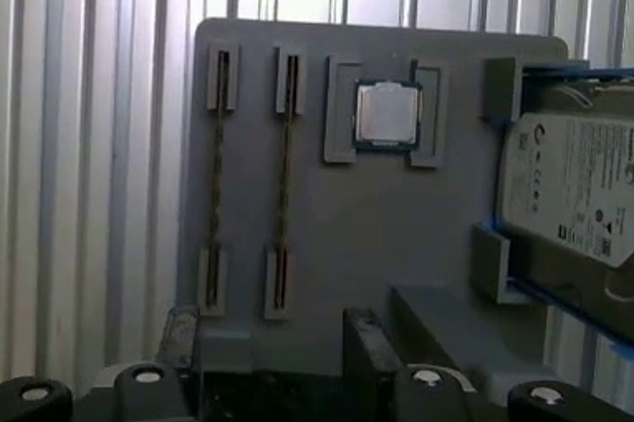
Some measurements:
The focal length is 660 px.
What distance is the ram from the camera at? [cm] 35.8 centimetres
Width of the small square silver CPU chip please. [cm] 3.3 centimetres
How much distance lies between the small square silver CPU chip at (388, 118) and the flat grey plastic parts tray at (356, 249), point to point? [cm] 7.6 centimetres
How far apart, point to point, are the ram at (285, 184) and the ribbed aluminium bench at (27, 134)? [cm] 14.7 centimetres
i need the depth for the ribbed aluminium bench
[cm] 36.7 centimetres
